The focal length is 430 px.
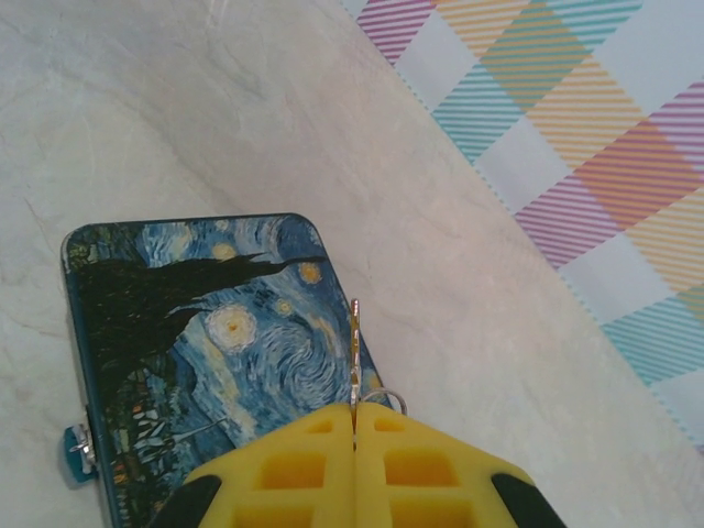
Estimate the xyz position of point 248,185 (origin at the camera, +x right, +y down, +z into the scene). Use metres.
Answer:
(-0.079, -0.064, 0.346)

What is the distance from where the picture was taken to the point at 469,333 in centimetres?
39.2

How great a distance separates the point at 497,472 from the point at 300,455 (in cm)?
3.1

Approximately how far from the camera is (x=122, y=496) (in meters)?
0.15

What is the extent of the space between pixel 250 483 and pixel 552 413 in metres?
0.41

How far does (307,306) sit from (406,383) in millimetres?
141

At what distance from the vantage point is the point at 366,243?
0.38m

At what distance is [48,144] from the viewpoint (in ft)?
0.91

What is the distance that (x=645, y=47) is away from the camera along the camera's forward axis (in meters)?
0.42

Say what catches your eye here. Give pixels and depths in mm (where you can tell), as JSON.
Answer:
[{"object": "padlock", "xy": [77, 451]}, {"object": "pale marbled tabletop", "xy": [165, 110], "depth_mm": 341}, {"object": "key", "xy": [354, 336]}, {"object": "small wire ring", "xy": [380, 398]}, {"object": "painted box", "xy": [198, 330], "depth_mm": 191}]

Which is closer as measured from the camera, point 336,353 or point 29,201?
point 336,353

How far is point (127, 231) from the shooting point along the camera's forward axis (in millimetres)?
197

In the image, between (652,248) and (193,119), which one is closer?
(193,119)

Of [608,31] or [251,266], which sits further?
[608,31]

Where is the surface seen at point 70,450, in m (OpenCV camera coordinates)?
(-0.125, 0.084, 0.194)

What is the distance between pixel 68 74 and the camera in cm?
31.2

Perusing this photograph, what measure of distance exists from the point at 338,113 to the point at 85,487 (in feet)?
1.27

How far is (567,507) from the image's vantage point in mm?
348
